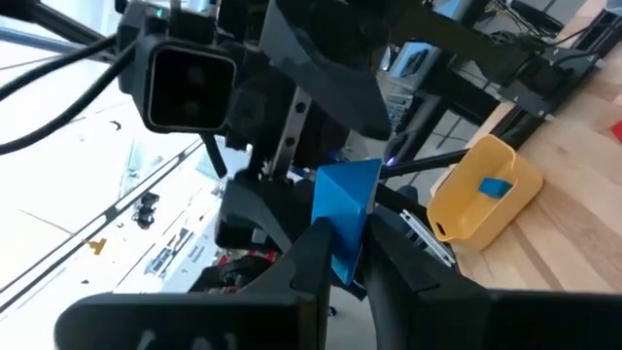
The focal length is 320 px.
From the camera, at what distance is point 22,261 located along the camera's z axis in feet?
9.162

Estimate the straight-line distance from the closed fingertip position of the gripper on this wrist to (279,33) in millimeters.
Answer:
90

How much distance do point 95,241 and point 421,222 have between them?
3682 mm

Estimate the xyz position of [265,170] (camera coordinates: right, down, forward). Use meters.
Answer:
(-0.029, -0.004, 0.187)

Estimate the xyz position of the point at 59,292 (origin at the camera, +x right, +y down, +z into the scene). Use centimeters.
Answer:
(-237.8, 107.3, 292.6)

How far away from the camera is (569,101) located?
563 millimetres

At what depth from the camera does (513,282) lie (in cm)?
49.1

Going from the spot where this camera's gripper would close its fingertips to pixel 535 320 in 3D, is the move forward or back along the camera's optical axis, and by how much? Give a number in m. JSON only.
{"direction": "back", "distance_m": 0.073}

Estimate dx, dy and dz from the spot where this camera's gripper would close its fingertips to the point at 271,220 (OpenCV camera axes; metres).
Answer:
(-0.032, 0.003, 0.047)

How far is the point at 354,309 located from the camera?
9.912ft

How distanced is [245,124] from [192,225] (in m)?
4.345

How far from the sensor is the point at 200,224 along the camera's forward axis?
4.238 metres

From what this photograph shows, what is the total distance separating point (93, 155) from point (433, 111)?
3618 millimetres

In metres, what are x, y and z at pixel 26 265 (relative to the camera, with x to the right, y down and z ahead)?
(-2.581, 0.795, 2.813)

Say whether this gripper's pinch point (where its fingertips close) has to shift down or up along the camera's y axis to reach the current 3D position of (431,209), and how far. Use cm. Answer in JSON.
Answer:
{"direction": "down", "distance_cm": 5.0}

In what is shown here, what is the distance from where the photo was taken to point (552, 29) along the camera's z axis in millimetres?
1220

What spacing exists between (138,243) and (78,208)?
734 mm

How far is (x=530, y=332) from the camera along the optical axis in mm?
37

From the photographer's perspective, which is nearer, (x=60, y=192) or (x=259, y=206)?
(x=259, y=206)

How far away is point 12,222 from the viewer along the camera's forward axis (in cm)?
277.8

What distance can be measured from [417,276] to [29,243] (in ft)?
12.740

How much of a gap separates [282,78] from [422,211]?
0.625 m

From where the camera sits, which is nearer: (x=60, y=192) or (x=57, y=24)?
(x=57, y=24)

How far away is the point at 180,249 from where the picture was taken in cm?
399.8

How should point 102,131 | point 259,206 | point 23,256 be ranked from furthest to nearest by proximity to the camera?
point 102,131 > point 23,256 > point 259,206

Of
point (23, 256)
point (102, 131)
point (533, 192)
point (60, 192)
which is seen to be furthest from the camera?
point (102, 131)
